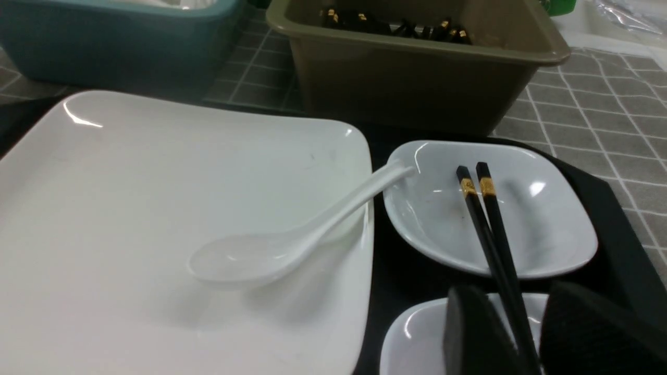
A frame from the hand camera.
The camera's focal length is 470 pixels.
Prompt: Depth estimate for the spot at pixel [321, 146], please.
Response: ~14.0in

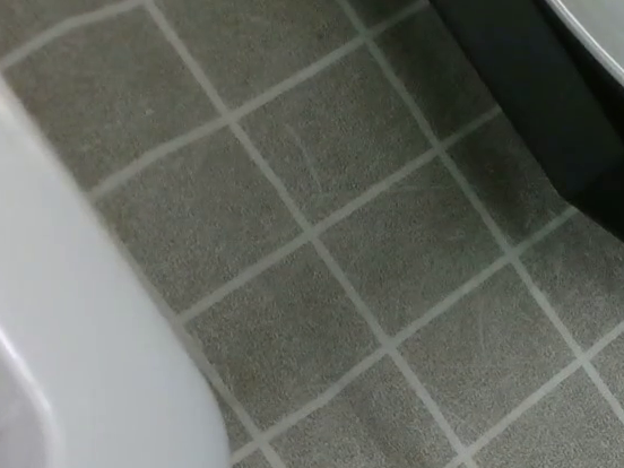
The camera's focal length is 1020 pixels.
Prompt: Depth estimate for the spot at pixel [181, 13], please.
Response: ~11.7in

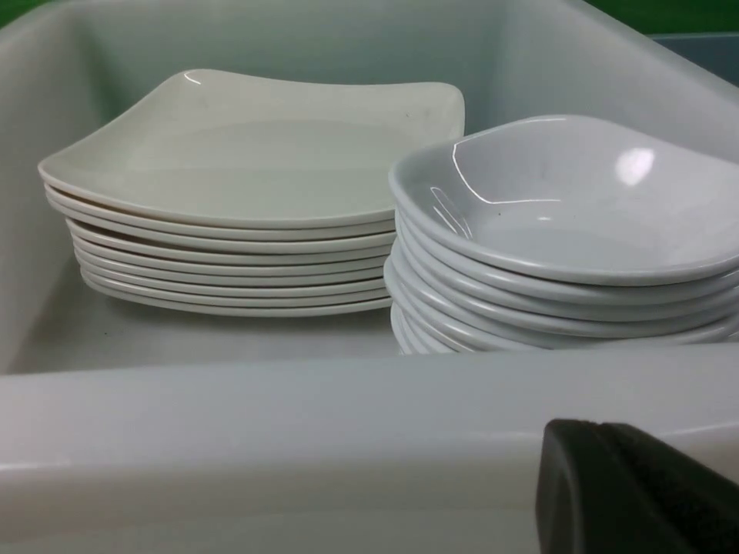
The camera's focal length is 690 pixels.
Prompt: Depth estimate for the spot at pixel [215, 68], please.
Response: ~22.0in

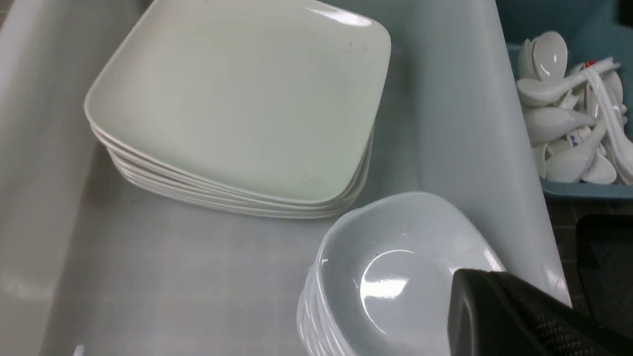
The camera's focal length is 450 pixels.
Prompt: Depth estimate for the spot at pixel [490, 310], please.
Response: ~3.7in

